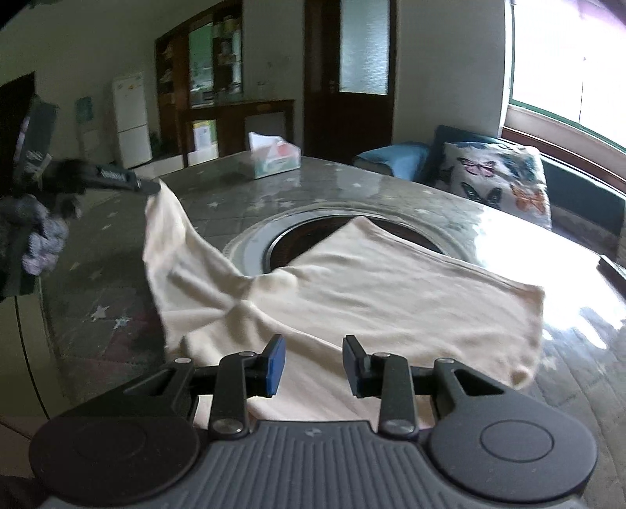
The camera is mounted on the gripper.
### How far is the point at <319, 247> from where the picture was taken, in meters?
0.359 meters.

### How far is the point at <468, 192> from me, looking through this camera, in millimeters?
1289 millimeters.

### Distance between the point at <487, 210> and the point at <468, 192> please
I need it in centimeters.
94.4 centimeters.

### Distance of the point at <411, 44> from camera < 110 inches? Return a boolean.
True

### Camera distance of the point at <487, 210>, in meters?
0.502 meters.

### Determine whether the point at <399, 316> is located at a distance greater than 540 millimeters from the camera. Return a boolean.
False

